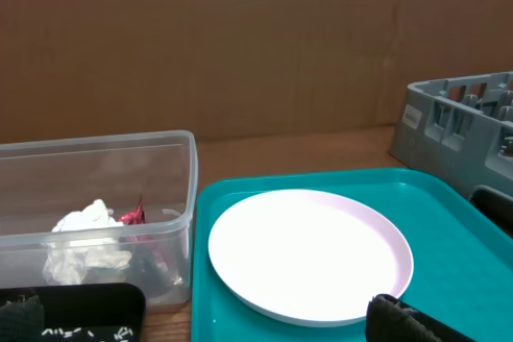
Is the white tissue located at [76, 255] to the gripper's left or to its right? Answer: Left.
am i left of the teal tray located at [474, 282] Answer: Yep.
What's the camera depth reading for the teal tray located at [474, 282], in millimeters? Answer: ~296mm.
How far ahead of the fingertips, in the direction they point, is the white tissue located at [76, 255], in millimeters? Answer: ~133mm.
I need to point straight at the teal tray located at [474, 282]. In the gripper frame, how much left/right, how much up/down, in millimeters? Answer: 238mm to the right, 133mm down.
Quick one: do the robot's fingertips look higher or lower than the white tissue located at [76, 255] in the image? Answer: Lower.
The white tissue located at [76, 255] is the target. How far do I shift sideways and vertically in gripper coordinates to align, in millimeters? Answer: 96mm to the left, 85mm down.
